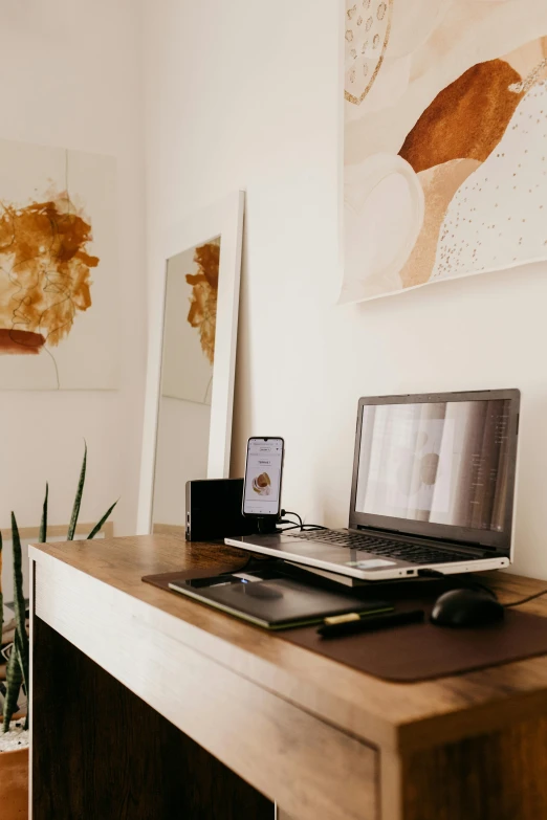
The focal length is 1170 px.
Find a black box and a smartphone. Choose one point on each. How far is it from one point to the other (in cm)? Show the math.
Black box: at (216, 510), depth ~ 208.1 cm
Smartphone: at (263, 477), depth ~ 201.9 cm
Offset in the image plane ~ 10.6 cm
Depth offset = 208.1 - 201.9 = 6.2 cm
Distance = sqrt(offset in the image plane**2 + depth offset**2) = sqrt(10.6**2 + 6.2**2) = 12.3 cm
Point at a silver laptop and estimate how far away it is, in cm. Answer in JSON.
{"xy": [420, 490], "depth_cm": 174.6}
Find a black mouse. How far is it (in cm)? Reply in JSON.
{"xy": [466, 608], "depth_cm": 134.5}
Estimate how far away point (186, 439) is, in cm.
262.0
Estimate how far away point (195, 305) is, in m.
2.628
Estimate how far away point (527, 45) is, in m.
1.618
